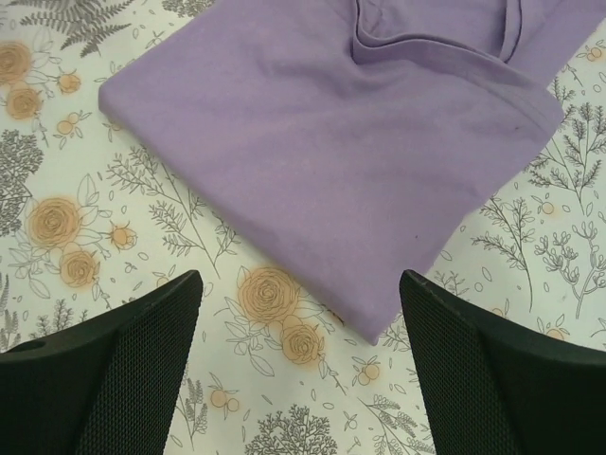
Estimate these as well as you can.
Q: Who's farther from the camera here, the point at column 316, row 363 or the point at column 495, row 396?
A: The point at column 316, row 363
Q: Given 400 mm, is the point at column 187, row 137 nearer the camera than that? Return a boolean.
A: True
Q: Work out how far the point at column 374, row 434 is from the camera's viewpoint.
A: 247 mm
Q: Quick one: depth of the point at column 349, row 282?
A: 259 mm
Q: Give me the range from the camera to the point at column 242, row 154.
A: 283 mm
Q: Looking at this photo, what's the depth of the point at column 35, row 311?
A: 266 mm
